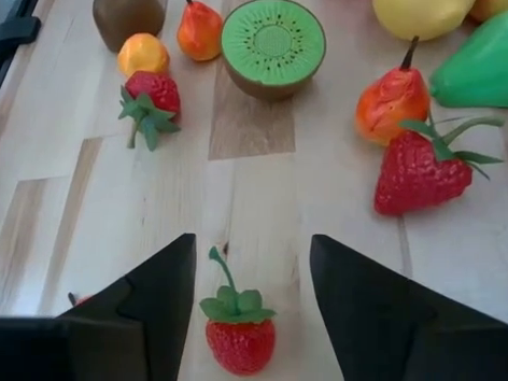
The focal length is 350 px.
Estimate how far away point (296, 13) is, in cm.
16.9
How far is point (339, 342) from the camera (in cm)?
8.4
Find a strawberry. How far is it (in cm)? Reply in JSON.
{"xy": [240, 328], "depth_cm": 13.0}
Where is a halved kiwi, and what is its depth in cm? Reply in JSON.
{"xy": [271, 37], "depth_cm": 16.8}
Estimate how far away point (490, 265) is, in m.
0.13
